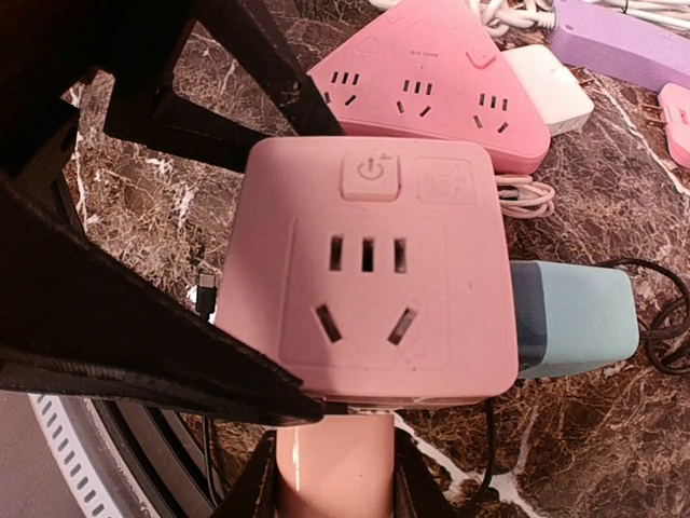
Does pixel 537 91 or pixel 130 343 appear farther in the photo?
pixel 537 91

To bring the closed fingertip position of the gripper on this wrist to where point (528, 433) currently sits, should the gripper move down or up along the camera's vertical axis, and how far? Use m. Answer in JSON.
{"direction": "down", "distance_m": 0.035}

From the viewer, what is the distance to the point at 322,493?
0.215ft

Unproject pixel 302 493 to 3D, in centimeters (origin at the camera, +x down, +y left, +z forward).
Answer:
(4.8, 0.7, 6.6)

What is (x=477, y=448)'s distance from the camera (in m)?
0.157

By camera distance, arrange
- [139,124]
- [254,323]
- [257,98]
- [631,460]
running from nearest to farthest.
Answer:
[254,323] → [139,124] → [631,460] → [257,98]

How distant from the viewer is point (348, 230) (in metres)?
0.073

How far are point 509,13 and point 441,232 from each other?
23.7 centimetres

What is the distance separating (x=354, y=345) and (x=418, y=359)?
1.2cm

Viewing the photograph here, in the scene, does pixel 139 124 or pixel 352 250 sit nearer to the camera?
pixel 352 250

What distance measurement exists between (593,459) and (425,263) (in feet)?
0.563

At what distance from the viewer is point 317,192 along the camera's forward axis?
77 mm

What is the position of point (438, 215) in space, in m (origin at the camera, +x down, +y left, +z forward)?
(-0.009, -0.021, 0.073)

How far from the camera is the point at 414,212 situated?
7.4 cm

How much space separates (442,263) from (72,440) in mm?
275

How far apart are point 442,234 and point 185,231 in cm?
19.3

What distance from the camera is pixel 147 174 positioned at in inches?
9.73

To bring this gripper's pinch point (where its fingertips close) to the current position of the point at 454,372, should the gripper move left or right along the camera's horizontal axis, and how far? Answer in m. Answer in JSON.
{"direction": "right", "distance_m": 0.021}

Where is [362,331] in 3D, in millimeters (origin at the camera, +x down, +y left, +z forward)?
(13, -5, 65)

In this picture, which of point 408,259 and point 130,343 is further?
point 408,259

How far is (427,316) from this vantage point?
2.56 inches

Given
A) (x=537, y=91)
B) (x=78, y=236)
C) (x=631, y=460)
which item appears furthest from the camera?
(x=537, y=91)

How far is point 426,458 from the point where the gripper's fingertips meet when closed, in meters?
0.093

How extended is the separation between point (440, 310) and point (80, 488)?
0.917 feet

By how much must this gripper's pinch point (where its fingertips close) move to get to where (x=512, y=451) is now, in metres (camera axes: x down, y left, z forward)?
(0.043, -0.088, 0.059)

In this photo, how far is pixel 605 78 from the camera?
0.199m

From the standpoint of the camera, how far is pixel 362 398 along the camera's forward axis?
0.209 feet
